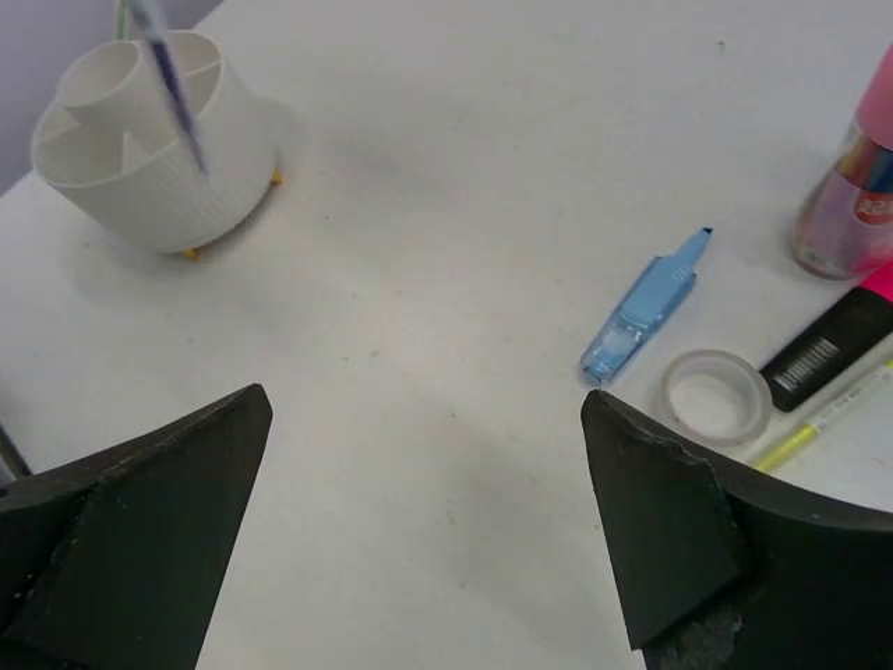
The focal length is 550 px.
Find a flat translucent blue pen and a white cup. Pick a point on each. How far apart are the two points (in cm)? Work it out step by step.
Flat translucent blue pen: pixel (645, 306), depth ≈ 29.7 cm
White cup: pixel (169, 183), depth ≈ 34.9 cm
Offset across the image ≈ 29.9 cm
Depth offset = 34.9 − 29.7 = 5.2 cm
Total distance = √(offset across the image² + depth offset²) = √(29.9² + 5.2²) = 30.3 cm
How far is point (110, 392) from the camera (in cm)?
38.4
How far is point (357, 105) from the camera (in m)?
0.458
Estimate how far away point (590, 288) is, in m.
0.326
